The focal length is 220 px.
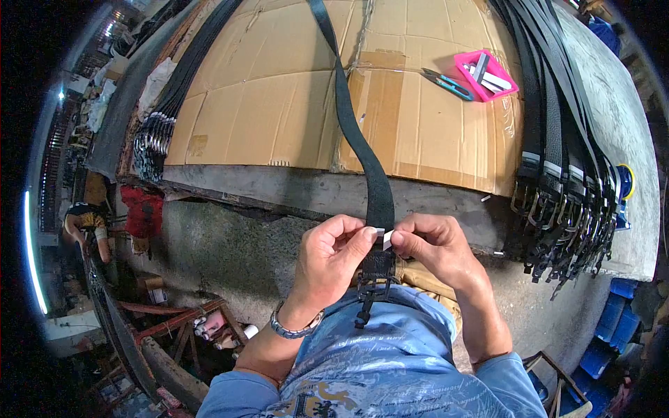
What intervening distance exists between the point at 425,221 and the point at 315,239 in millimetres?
122

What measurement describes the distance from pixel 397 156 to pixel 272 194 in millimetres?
224

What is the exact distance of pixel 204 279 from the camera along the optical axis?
4.140 ft

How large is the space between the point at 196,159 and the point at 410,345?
57.5cm

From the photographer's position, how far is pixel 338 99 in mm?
300

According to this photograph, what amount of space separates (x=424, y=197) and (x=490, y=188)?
111 millimetres

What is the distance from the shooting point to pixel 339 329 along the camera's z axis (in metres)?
0.332

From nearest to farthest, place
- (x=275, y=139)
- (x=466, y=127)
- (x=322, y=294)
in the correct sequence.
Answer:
(x=322, y=294)
(x=466, y=127)
(x=275, y=139)

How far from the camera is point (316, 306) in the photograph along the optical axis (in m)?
0.218

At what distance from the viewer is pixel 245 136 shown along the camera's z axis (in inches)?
14.59

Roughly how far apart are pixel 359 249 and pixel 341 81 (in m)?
0.280

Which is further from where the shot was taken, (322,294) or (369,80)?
(369,80)

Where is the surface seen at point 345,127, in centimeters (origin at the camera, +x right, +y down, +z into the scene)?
(-1.2, -12.4, 28.6)

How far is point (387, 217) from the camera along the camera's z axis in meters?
0.243

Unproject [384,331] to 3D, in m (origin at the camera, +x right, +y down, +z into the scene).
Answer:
(0.047, 0.181, 0.298)

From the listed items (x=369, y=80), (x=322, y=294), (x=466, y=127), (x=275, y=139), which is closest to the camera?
(x=322, y=294)

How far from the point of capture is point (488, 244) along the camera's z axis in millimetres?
302

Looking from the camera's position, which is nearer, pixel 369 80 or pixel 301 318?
pixel 301 318

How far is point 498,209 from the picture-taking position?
29.5 centimetres

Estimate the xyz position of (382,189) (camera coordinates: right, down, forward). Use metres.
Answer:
(0.033, -0.029, 0.244)

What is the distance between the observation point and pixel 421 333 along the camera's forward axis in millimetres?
302

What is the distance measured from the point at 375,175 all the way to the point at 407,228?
0.072 meters

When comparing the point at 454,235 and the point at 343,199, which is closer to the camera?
the point at 454,235
